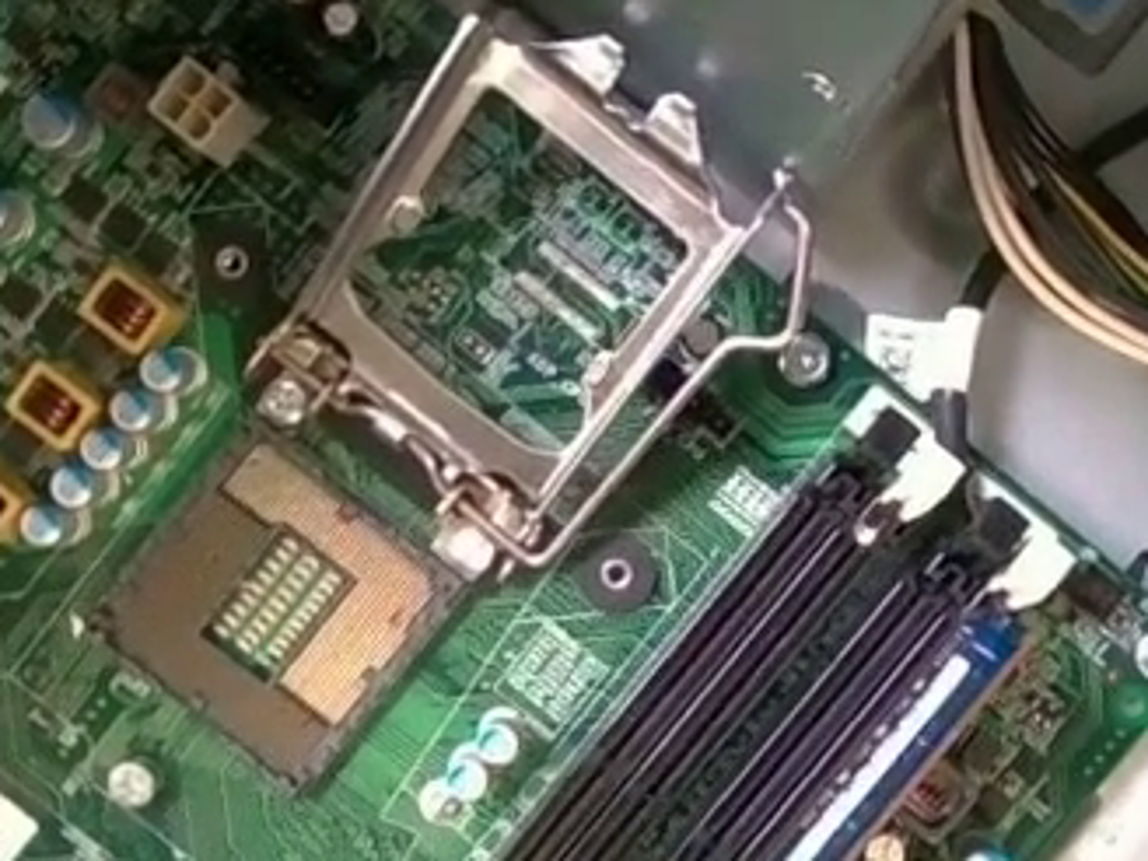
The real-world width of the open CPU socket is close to 41 millimetres.
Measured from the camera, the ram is 194 millimetres away.
